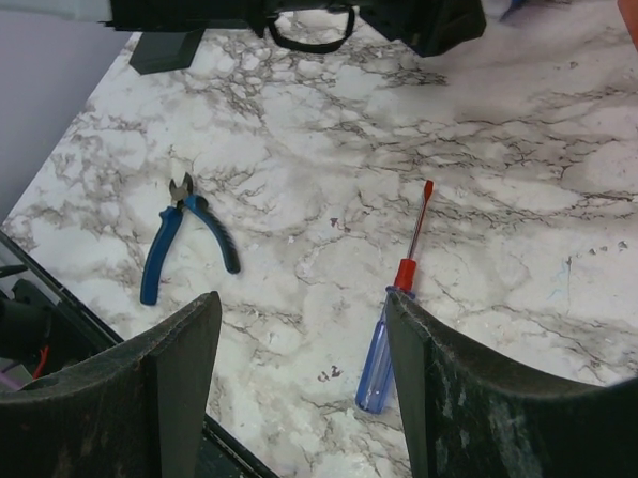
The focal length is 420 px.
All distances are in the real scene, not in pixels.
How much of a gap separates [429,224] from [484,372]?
0.29 metres

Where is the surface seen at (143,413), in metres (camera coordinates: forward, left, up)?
(0.085, 0.036, -0.036)

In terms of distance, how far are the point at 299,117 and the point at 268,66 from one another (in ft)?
0.34

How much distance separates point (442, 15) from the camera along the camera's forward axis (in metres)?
0.30

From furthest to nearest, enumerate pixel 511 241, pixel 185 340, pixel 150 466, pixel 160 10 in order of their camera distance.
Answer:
pixel 511 241 > pixel 160 10 > pixel 185 340 > pixel 150 466

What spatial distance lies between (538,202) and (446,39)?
0.15m

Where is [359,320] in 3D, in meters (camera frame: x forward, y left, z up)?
(0.349, -0.033, -0.068)

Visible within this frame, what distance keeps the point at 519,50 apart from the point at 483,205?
159 mm

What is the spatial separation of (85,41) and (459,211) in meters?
0.67

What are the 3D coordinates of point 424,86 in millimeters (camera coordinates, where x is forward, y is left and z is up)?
(413, -103, 150)

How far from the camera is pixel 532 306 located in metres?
0.30

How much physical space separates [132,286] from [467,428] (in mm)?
467

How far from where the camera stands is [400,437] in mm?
302

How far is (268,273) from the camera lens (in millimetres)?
403

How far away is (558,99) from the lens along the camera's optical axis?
0.35 m

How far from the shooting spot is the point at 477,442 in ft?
0.21

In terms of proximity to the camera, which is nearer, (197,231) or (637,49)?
(637,49)

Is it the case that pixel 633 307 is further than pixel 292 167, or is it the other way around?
pixel 292 167

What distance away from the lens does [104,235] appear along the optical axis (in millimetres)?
524

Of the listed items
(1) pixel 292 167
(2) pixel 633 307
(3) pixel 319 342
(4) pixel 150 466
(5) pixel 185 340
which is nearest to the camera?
(4) pixel 150 466

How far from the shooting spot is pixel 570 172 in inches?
12.80

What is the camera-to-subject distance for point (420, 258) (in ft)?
1.14

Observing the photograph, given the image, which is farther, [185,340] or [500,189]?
[500,189]
